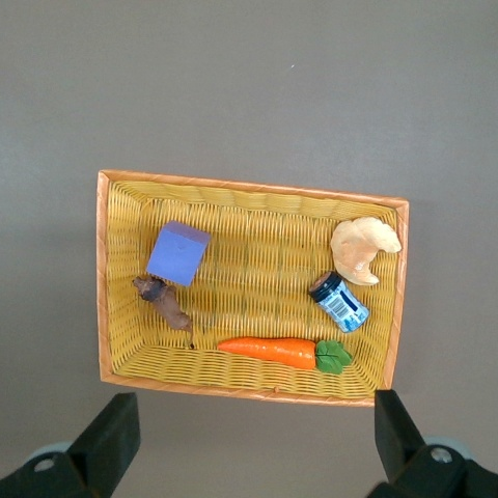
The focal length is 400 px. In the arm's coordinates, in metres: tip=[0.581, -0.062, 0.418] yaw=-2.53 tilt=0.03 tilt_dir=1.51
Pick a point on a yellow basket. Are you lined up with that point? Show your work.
Yellow basket: pixel (269, 249)
Where the gripper would land: (279, 252)
Error right in the image ≈ -0.014 m
Error up in the image ≈ 0.004 m
Image right, in the arm's axes = (cos(yaw), sin(yaw)) = (cos(-2.53), sin(-2.53)) = (-0.819, -0.574)
Image up, in the arm's axes = (-sin(yaw), cos(yaw)) = (0.574, -0.819)
Move = error right · image right + error up · image up = -0.014 · (-0.819, -0.574) + 0.004 · (0.574, -0.819) = (0.014, 0.005) m
Goal = tip + move = (0.581, -0.062) + (0.014, 0.005) = (0.595, -0.057) m
Length of the move = √(0.014² + 0.005²) = 0.015 m
Lined up (within 0.02 m)? 0.015 < 0.02, so yes
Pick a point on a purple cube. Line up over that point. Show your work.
Purple cube: pixel (180, 248)
Where the gripper would land: (279, 252)
Error right in the image ≈ -0.124 m
Error up in the image ≈ 0.016 m
Image right, in the arm's axes = (cos(yaw), sin(yaw)) = (cos(-2.53), sin(-2.53)) = (-0.819, -0.574)
Image up, in the arm's axes = (-sin(yaw), cos(yaw)) = (0.574, -0.819)
Move = error right · image right + error up · image up = -0.124 · (-0.819, -0.574) + 0.016 · (0.574, -0.819) = (0.111, 0.058) m
Goal = tip + move = (0.581, -0.062) + (0.111, 0.058) = (0.692, -0.004) m
Length of the move = √(0.111² + 0.058²) = 0.125 m
Lined up to begin with (within 0.02 m)? 0.125 ≥ 0.02, so no
